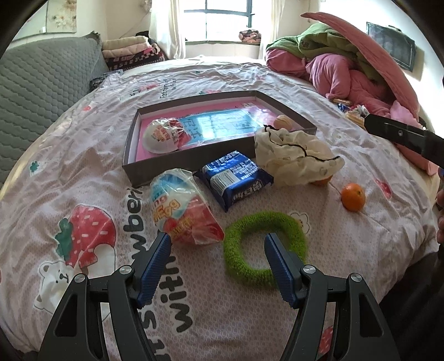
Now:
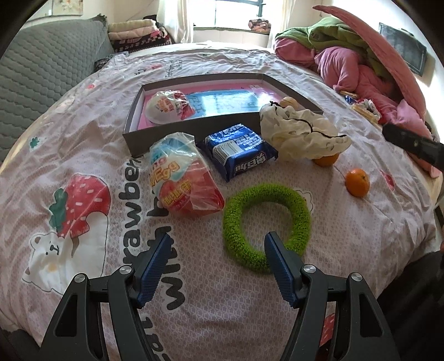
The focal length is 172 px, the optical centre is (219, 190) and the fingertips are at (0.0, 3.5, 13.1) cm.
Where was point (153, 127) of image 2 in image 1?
[151, 157]
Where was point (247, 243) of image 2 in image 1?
[247, 264]
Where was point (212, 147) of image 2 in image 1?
[209, 177]
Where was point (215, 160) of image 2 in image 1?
[213, 189]
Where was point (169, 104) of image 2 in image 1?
[165, 133]
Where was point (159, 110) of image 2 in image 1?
[156, 140]
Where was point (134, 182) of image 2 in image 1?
[137, 214]
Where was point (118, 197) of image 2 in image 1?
[123, 230]
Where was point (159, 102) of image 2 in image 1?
[156, 131]
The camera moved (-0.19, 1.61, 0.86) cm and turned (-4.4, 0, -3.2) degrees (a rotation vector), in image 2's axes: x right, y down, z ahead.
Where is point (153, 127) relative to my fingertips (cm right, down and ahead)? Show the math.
Match in image 1: (151, 157)
Lens distortion: too large to triangulate
Estimated depth: about 18.0 cm
Right of the camera: about -7.6 cm
Down from the camera: about -7.4 cm
Offset = (right, down, depth) - fingertips = (-7.6, -7.4, 18.0) - (0.0, 3.5, 13.1) = (-7.6, -10.9, 4.9) cm
If I closed now, would that point be between the fingertips? no
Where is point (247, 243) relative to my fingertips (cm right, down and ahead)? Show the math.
Match in image 1: (247, 264)
Lens distortion: too large to triangulate
Estimated depth: about 12.7 cm
Right of the camera: about 2.2 cm
Down from the camera: about 4.1 cm
Offset = (right, down, depth) - fingertips = (2.2, 4.1, 12.7) - (0.0, 3.5, 13.1) = (2.2, 0.6, -0.4) cm
If I closed now, would that point be between the fingertips? maybe
